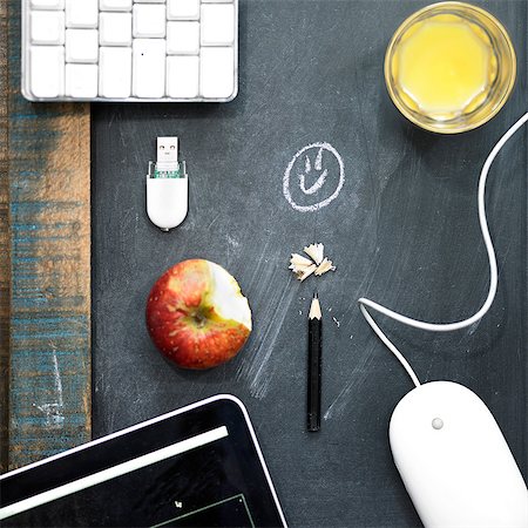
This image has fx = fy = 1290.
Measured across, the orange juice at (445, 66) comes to 5.5 cm.
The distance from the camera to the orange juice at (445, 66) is 69.8 cm.
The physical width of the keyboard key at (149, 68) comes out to 1.7 cm.
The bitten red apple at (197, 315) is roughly 5.8 cm across.
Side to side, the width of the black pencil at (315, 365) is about 0.7 cm.
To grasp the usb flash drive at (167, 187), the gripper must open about 2.3 cm.
